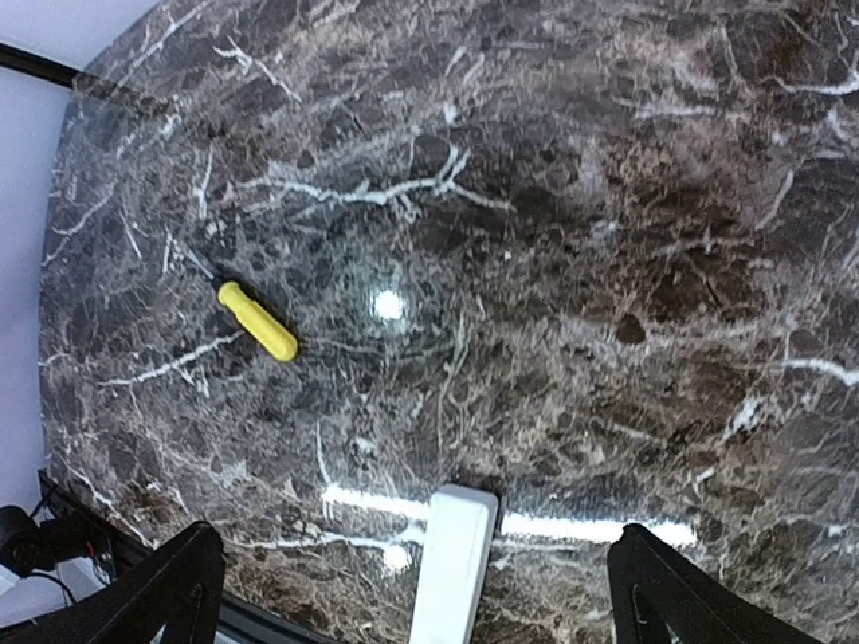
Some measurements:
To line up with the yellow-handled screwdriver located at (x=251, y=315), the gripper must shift left.
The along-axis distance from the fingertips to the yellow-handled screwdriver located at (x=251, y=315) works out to 224 mm.
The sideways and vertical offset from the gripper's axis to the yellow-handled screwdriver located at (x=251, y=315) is 119 mm left and 44 mm down.
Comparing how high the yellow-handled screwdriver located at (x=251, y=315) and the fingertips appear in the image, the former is higher.
